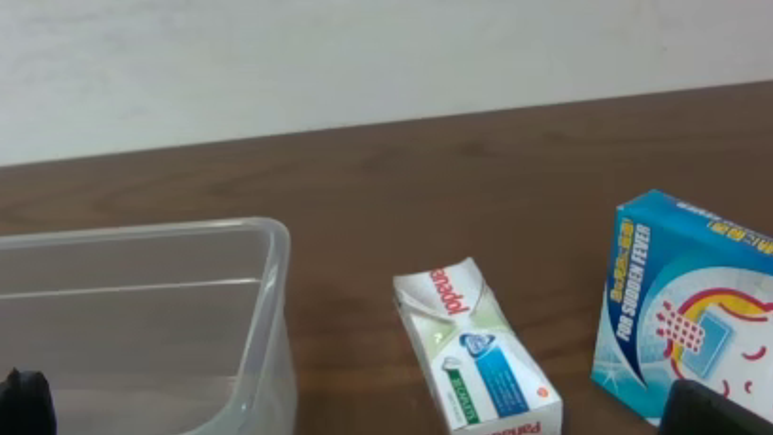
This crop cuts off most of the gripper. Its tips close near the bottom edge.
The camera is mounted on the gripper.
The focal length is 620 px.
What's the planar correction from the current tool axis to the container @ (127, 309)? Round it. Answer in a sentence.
The gripper should go 12 centimeters left and 11 centimeters down.
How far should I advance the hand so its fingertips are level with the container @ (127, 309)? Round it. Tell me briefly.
Close to 19 centimeters.
